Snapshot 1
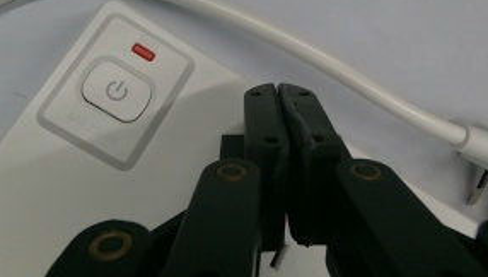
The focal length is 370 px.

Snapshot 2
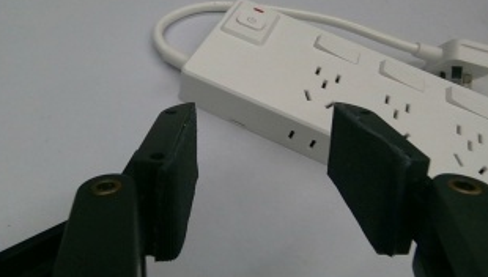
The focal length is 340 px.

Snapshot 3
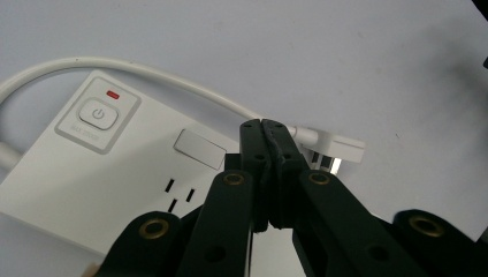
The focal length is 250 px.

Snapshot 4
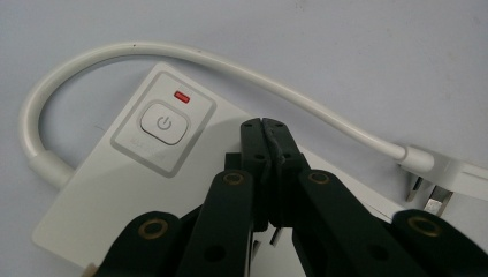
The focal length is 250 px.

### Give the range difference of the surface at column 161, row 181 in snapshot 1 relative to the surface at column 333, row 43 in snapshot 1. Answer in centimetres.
-4.6

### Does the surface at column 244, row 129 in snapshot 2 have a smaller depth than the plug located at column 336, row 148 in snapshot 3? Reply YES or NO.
NO.

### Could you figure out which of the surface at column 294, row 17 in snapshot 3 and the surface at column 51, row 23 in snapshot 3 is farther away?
surface at column 294, row 17 in snapshot 3

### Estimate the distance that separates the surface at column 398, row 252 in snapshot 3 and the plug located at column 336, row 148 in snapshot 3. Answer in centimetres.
12.5

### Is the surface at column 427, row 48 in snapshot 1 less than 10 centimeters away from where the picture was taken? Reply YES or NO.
NO.

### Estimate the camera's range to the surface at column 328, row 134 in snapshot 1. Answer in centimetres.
8.1

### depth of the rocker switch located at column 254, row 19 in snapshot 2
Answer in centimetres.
21.9

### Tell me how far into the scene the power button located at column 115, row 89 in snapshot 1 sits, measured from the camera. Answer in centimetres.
10.4

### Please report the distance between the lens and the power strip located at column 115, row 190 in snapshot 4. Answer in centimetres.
9.6

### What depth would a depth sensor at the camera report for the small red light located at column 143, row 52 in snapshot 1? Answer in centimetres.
10.7

